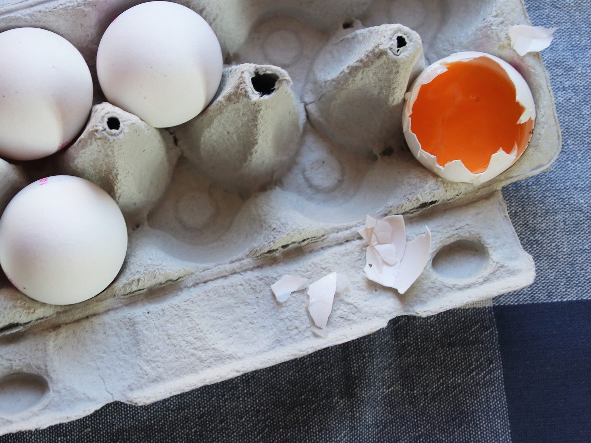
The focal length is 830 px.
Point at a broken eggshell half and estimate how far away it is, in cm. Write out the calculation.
Position in the image: (497, 156)
Opposite edges: (444, 178), (498, 58)
Size in pixels = sqrt((498 - 444)^2 + (178 - 58)^2) = 132 px
True size: about 4.5 cm
Depth = focal length * true size / size in pixels = 830 * 4.5 / 132 = 28.3 cm
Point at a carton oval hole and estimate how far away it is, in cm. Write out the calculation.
Position in the image: (461, 259)
Opposite edges: (431, 265), (488, 255)
Size in pixels = sqrt((488 - 431)^2 + (265 - 255)^2) = 58 px
True size: about 2.1 cm
Depth = focal length * true size / size in pixels = 830 * 2.1 / 58 = 30.1 cm
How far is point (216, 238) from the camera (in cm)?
30.5
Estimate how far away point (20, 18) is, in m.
0.277
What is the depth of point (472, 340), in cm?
33.5
